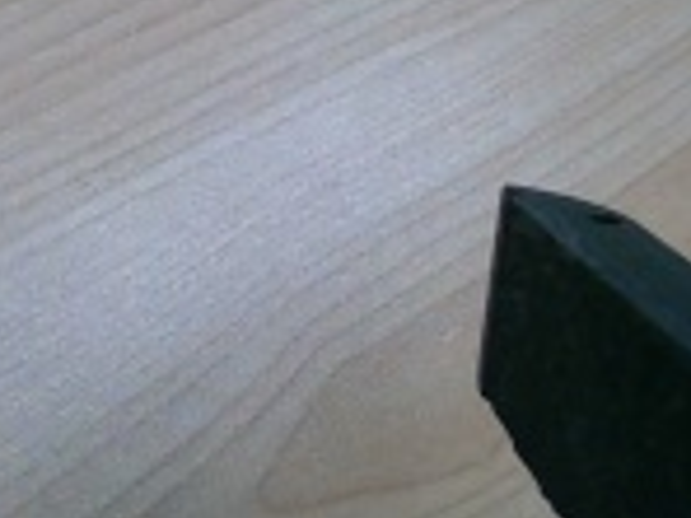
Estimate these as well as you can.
(1) is the spot at (338, 100) behind the spot at (128, 413) depth-wise
Solution: Yes
(2) From where this photo was taken, how far away is the spot at (30, 394)? Report lengths in cm. A rough figure will do.
Solution: 15
(3) Could you estimate how far the spot at (310, 357) is from the camera? Report lengths in cm. A rough figure will do.
Solution: 16
(4) How far is the spot at (30, 394) from the spot at (506, 450)? Report lengths in cm. A rough figure will do.
Solution: 7
(5) how far between the spot at (310, 357) and the spot at (375, 399)
Report lengths in cm. A rough figure will do.
Solution: 1
(6) I'm checking: the spot at (133, 95) further than 32 centimeters from the camera?
Solution: No
(7) Give me the range from the camera to the spot at (375, 399). Report lengths in cm. A rough figure will do.
Solution: 16
(8) I need to know: is the spot at (506, 450) over 9 centimeters from the camera?
Solution: Yes
